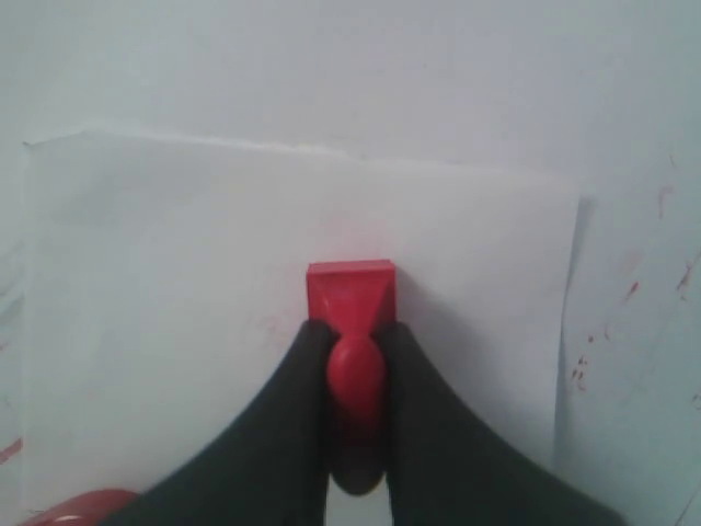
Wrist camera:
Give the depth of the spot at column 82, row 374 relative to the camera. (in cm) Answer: Estimated at 12.9 cm.
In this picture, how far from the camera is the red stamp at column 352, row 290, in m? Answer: 0.112 m.
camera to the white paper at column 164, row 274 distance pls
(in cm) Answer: It's about 12.7 cm away.
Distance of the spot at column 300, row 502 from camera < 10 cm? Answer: Yes
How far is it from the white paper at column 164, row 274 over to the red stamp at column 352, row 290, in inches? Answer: Close to 1.8 in.
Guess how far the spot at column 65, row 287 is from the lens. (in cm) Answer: Roughly 12.7 cm from the viewpoint.
